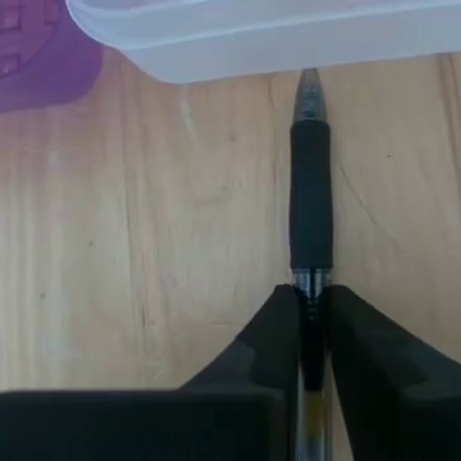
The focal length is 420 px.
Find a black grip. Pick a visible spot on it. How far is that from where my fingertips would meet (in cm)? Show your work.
Where the fingertips would meet: at (315, 307), depth ≈ 11.0 cm
Black grip: at (313, 205), depth ≈ 9.9 cm
Forward = object depth - fingertip depth = 9.9 - 11.0 = -1.1 cm
Right of the fingertips ≈ -0.2 cm
Down from the fingertips ≈ -2.6 cm
Distance = sqrt(forward^2 + right^2 + down^2) = sqrt((-1.1)^2 + (-0.2)^2 + (-2.6)^2) = 2.8 cm
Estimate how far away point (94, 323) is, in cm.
11.1
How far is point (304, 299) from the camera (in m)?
0.097
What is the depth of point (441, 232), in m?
0.098
